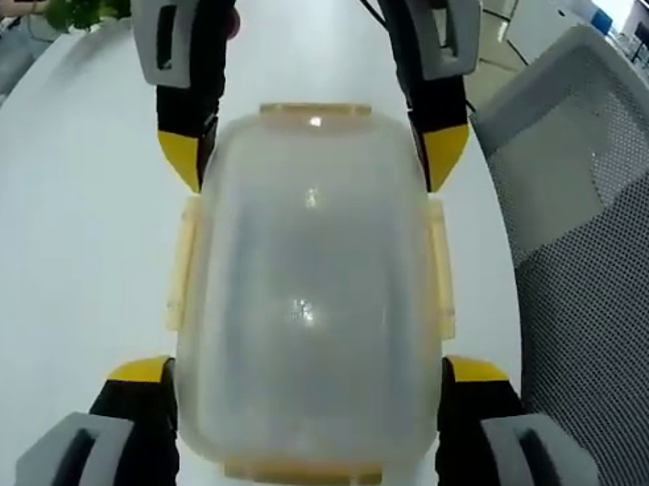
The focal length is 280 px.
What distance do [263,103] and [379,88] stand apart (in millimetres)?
116

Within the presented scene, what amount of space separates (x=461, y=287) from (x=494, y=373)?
10.3cm

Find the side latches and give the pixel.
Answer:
[185,262]

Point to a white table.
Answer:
(52, 214)

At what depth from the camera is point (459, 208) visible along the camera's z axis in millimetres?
200

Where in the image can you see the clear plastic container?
(310, 293)

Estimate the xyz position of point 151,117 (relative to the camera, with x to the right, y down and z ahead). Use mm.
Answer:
(-184, -131, 233)

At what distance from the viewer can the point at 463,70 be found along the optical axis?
77 mm

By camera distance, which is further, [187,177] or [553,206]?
[553,206]

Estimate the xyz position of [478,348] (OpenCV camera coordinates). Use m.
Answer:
(0.106, 0.074, 0.163)

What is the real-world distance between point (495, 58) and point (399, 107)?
2.558 m

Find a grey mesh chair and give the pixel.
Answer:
(604, 253)

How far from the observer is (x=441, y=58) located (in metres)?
0.075

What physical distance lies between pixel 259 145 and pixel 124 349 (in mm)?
177

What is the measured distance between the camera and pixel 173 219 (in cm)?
19.2

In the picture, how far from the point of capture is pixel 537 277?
7.70 inches

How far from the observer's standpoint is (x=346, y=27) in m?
0.296

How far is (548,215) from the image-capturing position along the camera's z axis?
190mm

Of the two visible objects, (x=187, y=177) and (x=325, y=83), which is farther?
(x=325, y=83)

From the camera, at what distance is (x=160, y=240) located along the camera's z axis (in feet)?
0.612
